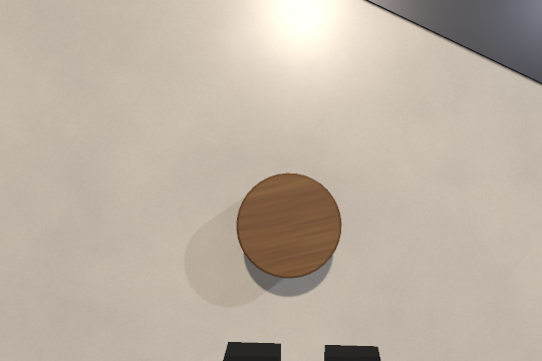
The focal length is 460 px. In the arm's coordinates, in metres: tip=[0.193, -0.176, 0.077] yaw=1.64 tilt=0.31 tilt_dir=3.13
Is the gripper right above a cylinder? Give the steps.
Cylinder: at (288, 226)
Spot straight below the gripper: (300, 298)
Offset right in the picture: about -0.006 m
Offset up in the picture: about 0.031 m
Picture right, in the arm's axes = (cos(yaw), sin(yaw)) = (cos(1.64), sin(1.64)) = (-0.069, 0.998)
Picture up, in the arm's axes = (-sin(yaw), cos(yaw)) = (-0.998, -0.069)
Move = offset right * picture right + offset up * picture up = -0.006 * (-0.069, 0.998) + 0.031 * (-0.998, -0.069) = (-0.031, -0.008) m
Goal = tip + move = (0.193, -0.176) + (-0.031, -0.008) = (0.162, -0.184) m
Distance to move = sqrt((-0.031)^2 + (-0.008)^2) = 0.032 m
Lined up (within 0.02 m)? 0.032 >= 0.02, so no
